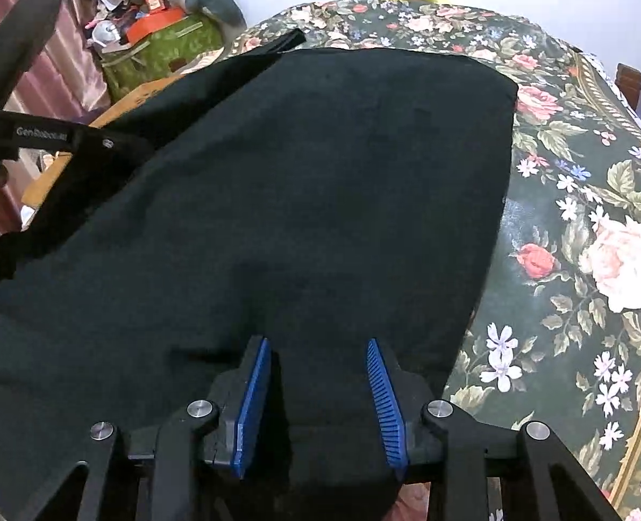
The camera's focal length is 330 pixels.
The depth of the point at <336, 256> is 13.8 cm.
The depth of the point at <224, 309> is 13.3 cm.
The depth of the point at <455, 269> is 13.0 cm.
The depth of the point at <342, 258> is 13.7 cm.
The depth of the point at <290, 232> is 14.8 cm.
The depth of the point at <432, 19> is 48.5 cm.
